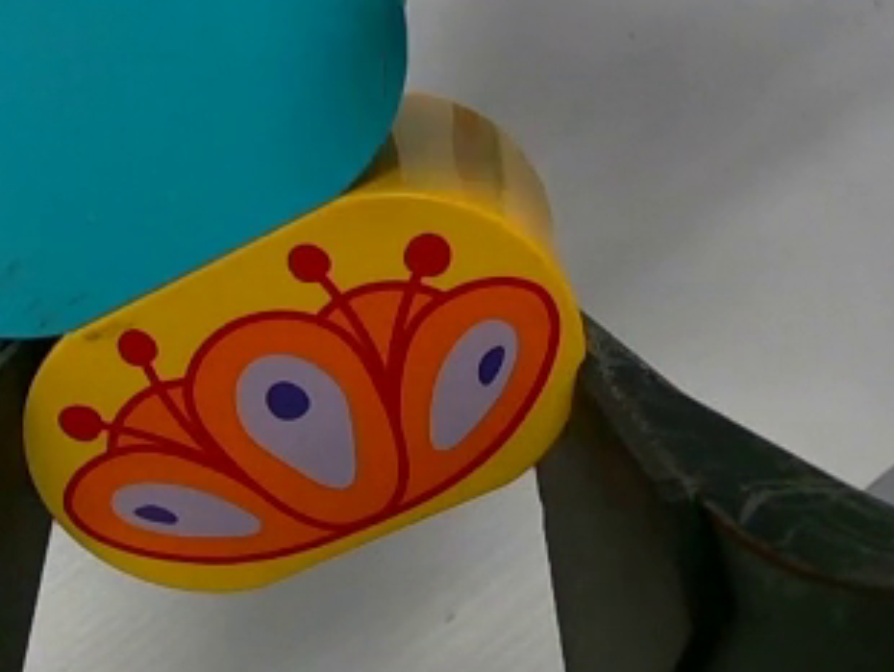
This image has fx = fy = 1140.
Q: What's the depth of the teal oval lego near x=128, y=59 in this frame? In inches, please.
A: 4.1
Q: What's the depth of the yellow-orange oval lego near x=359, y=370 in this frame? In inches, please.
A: 4.8
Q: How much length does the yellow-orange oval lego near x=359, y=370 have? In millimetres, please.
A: 65
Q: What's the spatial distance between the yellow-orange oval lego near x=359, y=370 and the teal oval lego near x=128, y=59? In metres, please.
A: 0.041
